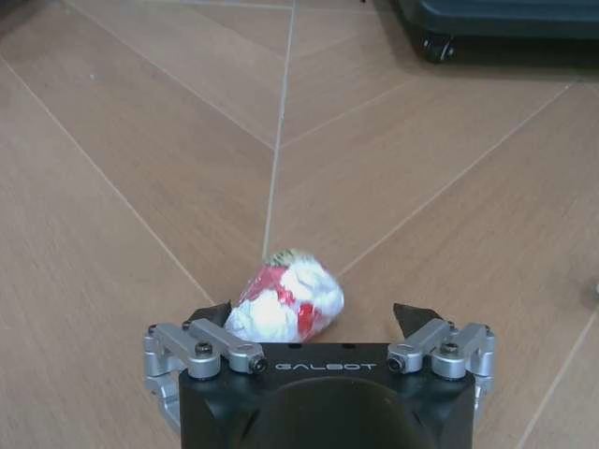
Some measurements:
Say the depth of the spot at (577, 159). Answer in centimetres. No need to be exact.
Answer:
approximately 37 cm
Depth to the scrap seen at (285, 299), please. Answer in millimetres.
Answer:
approximately 195 mm
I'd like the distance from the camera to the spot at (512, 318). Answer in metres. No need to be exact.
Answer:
approximately 0.25 m
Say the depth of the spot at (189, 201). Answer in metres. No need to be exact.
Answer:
approximately 0.31 m
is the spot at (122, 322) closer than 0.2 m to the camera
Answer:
no
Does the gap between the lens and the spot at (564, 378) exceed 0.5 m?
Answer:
no
